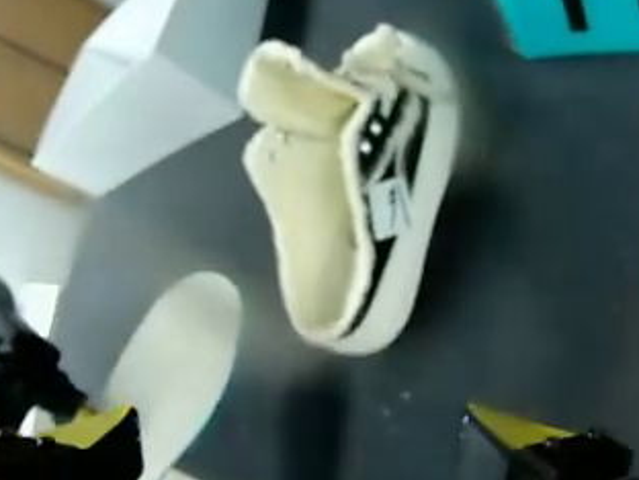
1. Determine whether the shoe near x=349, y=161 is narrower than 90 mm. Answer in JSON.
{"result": false}
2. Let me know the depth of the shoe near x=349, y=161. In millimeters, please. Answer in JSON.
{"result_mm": 233}
